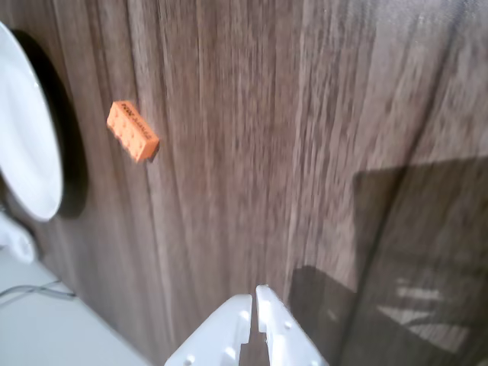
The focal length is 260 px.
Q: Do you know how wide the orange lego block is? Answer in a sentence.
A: Side to side, the width of the orange lego block is about 0.021 meters.
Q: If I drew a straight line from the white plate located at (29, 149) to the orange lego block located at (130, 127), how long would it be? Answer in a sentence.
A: The distance separating the white plate located at (29, 149) and the orange lego block located at (130, 127) is roughly 0.200 meters.
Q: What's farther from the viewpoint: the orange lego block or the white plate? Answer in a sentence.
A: Between the orange lego block and the white plate, the greater distance from the camera belongs to the white plate.
